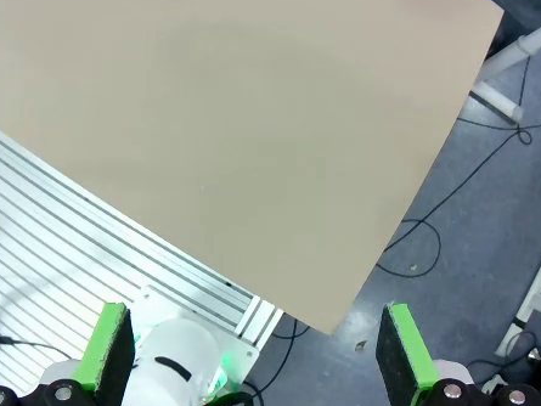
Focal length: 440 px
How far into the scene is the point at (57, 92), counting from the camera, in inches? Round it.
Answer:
Maybe 25 in.
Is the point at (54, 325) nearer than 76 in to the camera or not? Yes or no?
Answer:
yes
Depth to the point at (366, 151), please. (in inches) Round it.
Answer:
It's roughly 25 in from the lens.
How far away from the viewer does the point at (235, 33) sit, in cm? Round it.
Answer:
The point at (235, 33) sits about 62 cm away.
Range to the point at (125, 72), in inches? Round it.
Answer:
I'd say 24 in.
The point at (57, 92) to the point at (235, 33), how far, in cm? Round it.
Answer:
~29 cm
